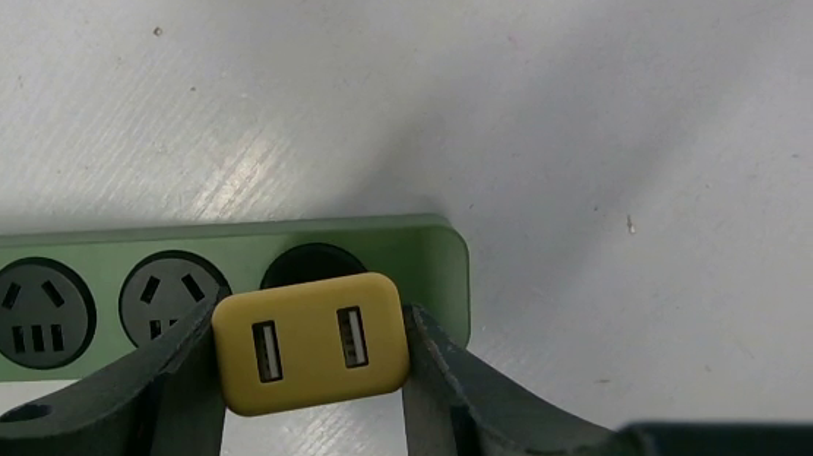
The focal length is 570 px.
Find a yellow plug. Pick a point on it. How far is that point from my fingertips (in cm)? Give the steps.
Where the fingertips would meet: pixel (320, 313), depth ≈ 14.9 cm
Yellow plug: pixel (323, 342), depth ≈ 11.9 cm
Forward = object depth - fingertip depth = 11.9 - 14.9 = -3.0 cm
Right of the fingertips ≈ 0.2 cm
Down from the fingertips ≈ 0.3 cm
Total distance = √(forward² + right² + down²) = √((-3.0)² + 0.2² + 0.3²) = 3.0 cm
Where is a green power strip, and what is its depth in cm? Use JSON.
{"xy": [414, 249], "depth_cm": 17.7}
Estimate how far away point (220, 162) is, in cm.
20.3
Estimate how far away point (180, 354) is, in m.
0.103
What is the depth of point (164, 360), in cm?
10.0
